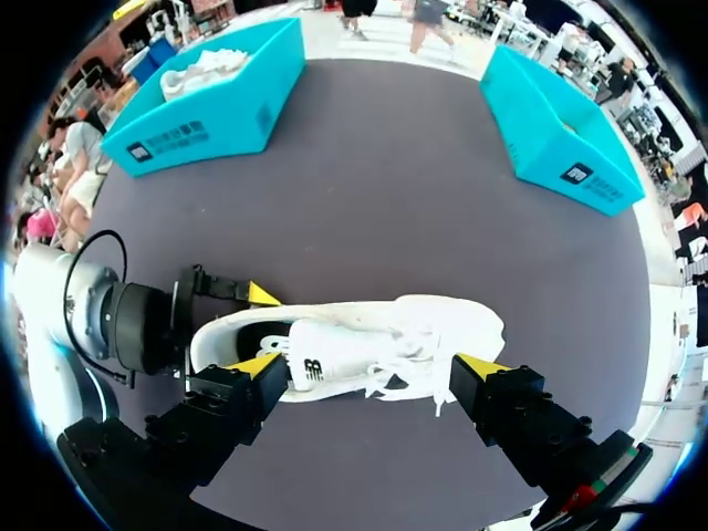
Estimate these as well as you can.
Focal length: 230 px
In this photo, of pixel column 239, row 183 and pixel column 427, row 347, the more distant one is pixel column 239, row 183.
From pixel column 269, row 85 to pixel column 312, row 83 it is 14.0 cm.
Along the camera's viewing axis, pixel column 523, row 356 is 25.3 cm out.
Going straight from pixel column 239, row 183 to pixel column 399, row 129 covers 25.6 cm.
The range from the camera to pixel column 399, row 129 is 31.6 cm.
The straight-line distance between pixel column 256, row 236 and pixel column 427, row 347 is 23.4 cm.
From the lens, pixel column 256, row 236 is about 26.5 cm away.
